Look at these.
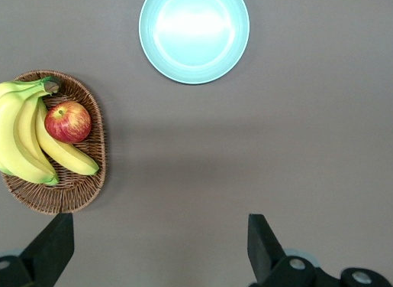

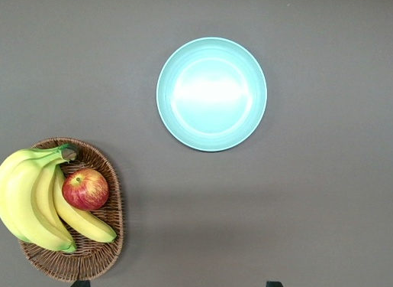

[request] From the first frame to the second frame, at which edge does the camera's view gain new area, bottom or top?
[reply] Top
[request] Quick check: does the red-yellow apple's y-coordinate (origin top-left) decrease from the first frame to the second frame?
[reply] No
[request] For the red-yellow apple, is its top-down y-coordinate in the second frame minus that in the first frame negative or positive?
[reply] Positive
